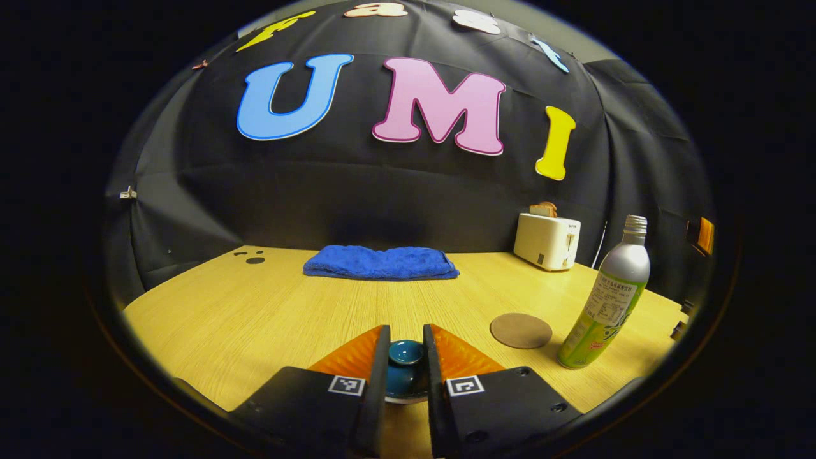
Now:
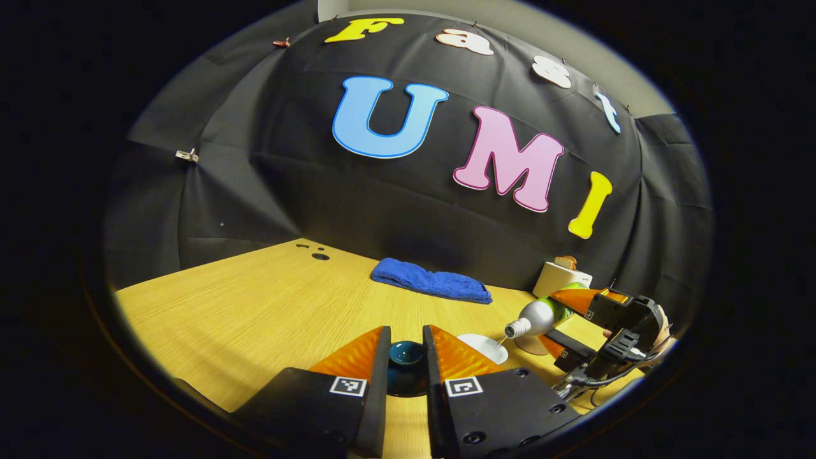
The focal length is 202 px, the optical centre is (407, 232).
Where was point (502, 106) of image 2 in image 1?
[420, 55]
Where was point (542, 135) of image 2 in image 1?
[475, 74]
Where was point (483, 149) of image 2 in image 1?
[403, 98]
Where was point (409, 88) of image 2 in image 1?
[310, 62]
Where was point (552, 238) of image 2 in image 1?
[519, 184]
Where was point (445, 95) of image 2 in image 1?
[350, 58]
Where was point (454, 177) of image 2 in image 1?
[374, 135]
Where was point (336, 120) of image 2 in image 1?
[240, 114]
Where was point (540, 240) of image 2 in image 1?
[506, 189]
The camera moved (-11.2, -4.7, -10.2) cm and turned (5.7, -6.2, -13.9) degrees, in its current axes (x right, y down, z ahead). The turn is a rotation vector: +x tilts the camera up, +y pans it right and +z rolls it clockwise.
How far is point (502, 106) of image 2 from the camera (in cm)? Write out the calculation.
In image 1: (420, 55)
Lens distortion: too large to triangulate
Depth by eye ≈ 53.2 cm
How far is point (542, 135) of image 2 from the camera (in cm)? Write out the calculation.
In image 1: (475, 74)
Lens distortion: too large to triangulate
Depth by eye ≈ 54.3 cm
